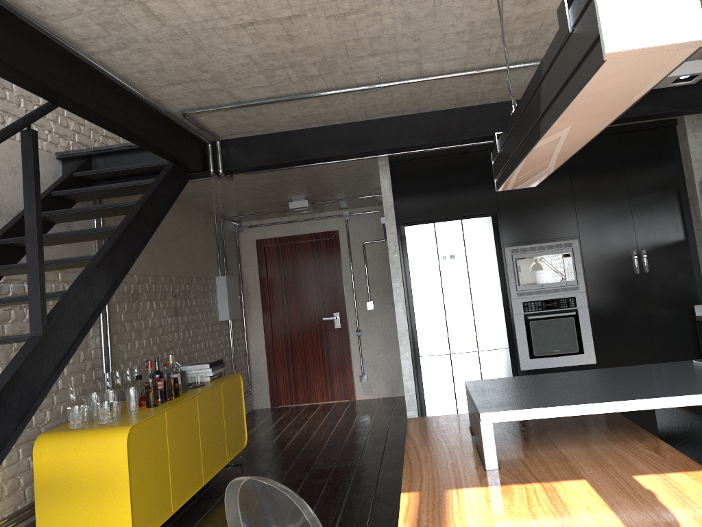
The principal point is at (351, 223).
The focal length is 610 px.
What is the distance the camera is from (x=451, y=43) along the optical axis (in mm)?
2846

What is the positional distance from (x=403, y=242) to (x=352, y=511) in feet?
7.81

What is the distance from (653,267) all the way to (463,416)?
269cm

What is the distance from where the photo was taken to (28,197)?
2.31 m

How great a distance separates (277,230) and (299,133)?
4.26 meters

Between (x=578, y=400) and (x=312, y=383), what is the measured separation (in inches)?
244

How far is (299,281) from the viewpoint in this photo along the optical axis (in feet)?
26.6

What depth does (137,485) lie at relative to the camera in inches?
133

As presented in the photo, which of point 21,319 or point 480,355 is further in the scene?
point 480,355

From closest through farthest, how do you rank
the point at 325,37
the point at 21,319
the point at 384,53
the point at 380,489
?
the point at 325,37
the point at 384,53
the point at 21,319
the point at 380,489

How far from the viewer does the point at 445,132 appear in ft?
12.8

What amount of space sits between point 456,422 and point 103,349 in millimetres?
2789

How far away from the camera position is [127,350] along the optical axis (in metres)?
4.81

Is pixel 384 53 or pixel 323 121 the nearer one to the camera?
pixel 384 53

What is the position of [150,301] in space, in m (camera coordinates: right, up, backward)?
(-1.76, -0.68, -5.32)

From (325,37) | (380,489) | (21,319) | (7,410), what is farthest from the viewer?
(380,489)

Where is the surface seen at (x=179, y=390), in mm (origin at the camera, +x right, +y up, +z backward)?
(-1237, -1200, -4389)

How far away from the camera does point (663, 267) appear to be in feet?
15.6

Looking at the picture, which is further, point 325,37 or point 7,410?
point 325,37

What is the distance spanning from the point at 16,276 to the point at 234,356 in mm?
4021

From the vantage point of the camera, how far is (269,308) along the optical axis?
8.07 m

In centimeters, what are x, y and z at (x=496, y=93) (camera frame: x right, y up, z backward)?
(89, 79, -370)

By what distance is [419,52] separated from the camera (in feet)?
9.56
